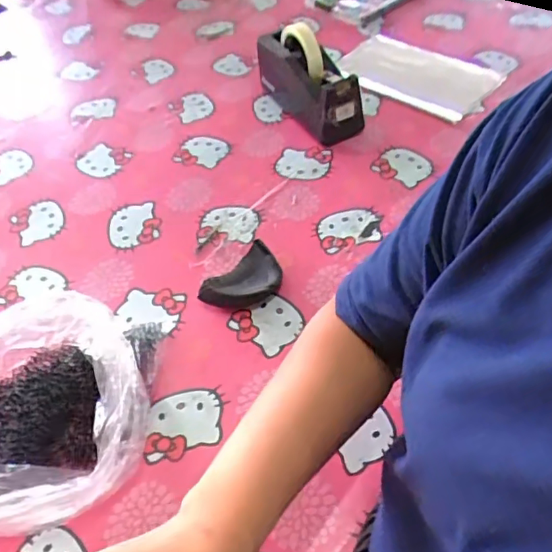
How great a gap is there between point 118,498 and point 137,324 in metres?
0.187

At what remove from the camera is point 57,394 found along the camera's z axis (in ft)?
1.714

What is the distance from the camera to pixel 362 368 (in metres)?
0.377

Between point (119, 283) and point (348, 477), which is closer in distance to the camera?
point (348, 477)

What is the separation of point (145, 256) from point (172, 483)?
29.8 centimetres

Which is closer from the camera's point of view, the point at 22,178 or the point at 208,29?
the point at 22,178

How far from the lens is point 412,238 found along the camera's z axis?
33.4 centimetres

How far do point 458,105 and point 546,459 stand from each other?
0.727 metres

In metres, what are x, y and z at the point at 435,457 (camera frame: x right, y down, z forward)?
(0.083, 0.094, 0.271)

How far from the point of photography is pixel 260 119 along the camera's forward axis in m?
0.848

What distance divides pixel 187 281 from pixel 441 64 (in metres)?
0.611

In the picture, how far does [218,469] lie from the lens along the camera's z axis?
0.306 metres

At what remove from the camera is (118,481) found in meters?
0.471

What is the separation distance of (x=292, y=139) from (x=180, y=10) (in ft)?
1.662

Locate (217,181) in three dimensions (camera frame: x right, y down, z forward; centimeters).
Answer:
(-8.5, -13.7, 75.6)

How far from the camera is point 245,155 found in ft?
2.609

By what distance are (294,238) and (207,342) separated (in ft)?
0.601

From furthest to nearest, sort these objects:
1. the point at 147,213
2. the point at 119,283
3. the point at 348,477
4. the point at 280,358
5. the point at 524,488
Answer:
the point at 147,213, the point at 119,283, the point at 280,358, the point at 348,477, the point at 524,488

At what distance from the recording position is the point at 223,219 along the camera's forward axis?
709 mm

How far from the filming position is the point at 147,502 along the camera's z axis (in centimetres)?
48.7

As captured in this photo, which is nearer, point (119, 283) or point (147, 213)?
point (119, 283)

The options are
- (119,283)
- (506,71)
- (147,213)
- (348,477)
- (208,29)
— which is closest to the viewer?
(348,477)

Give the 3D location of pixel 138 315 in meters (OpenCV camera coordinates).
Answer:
(-0.161, 0.046, 0.612)
